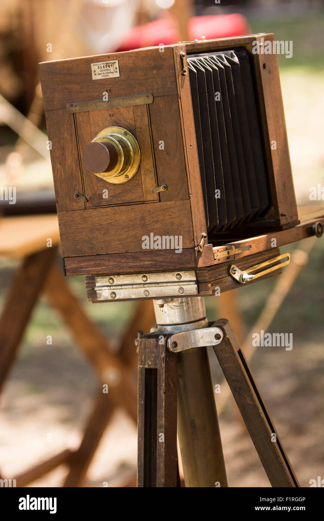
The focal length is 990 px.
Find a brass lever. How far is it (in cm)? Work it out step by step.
Pixel: (248, 271)
Opposite edges: (232, 276), (289, 259)
Size in the image = √((289 - 232)² + (276 - 259)²) = 59 px
Real size ≈ 9.6 cm
Depth = focal length × real size / size in the image = 990 × 9.6 / 59 = 161.1 cm
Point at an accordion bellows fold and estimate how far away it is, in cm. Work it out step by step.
Pixel: (228, 138)
Opposite edges: (219, 53), (237, 224)
Size in the image = √((237 - 219)² + (224 - 53)²) = 172 px
Real size ≈ 28.8 cm
Depth = focal length × real size / size in the image = 990 × 28.8 / 172 = 165.8 cm
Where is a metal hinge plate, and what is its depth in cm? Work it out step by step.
Pixel: (146, 286)
Opposite edges: (94, 288), (196, 283)
Size in the image = √((196 - 94)² + (288 - 283)²) = 102 px
Real size ≈ 15.9 cm
Depth = focal length × real size / size in the image = 990 × 15.9 / 102 = 154.3 cm
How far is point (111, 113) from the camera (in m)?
1.48
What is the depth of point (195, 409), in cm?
161.3
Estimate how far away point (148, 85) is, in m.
1.46
